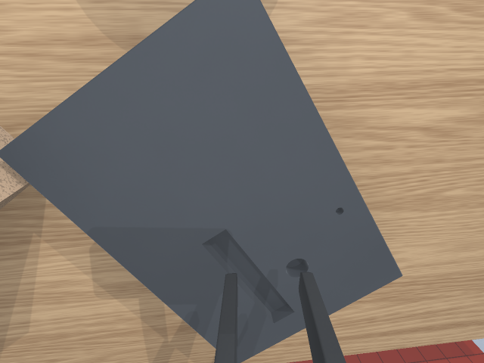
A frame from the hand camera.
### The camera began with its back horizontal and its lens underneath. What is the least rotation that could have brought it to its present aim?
24 deg.

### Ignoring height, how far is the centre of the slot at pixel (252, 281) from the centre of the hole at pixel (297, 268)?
0.027 m.

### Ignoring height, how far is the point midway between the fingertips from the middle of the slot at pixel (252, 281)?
0.028 m.

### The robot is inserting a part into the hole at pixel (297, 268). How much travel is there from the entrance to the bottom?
0.009 m.

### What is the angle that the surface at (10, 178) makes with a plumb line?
0 deg.

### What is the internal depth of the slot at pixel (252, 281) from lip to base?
0.008 m.

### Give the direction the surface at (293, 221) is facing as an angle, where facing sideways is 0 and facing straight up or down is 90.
90 deg.

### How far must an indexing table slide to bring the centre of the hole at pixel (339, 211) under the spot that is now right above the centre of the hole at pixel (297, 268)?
0.041 m.

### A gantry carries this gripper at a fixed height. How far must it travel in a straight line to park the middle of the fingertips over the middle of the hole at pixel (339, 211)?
0.046 m.

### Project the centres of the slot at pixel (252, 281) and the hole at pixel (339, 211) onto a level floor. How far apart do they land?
0.063 m.

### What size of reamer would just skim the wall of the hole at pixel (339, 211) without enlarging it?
0.004 m.

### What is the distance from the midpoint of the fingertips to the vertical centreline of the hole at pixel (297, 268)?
0.031 m.

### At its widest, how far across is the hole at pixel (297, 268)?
0.013 m.

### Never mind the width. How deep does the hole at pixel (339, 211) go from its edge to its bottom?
0.004 m.

